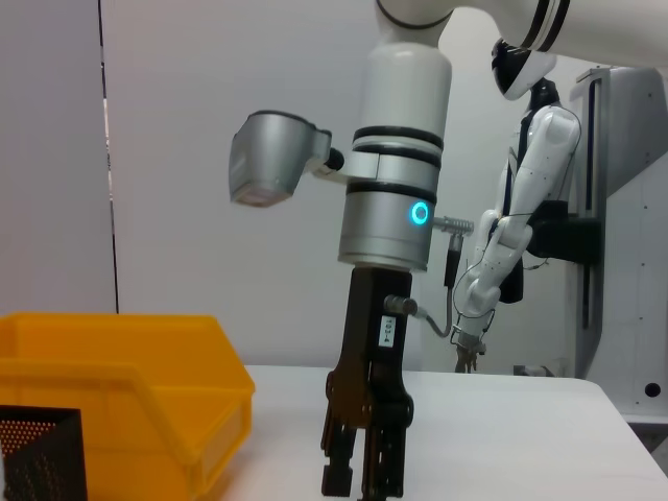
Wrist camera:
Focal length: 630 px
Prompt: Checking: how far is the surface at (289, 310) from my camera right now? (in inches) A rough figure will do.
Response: Approximately 32 inches.

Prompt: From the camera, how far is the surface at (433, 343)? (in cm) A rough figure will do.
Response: The depth is 250 centimeters.

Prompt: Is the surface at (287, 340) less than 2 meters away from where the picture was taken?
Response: yes

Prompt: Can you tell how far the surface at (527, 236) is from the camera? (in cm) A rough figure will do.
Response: Estimated at 187 centimeters.

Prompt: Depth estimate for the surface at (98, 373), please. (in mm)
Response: That's 407 millimeters.

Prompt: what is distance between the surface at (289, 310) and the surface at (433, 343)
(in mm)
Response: About 1761 millimeters, straight-line.

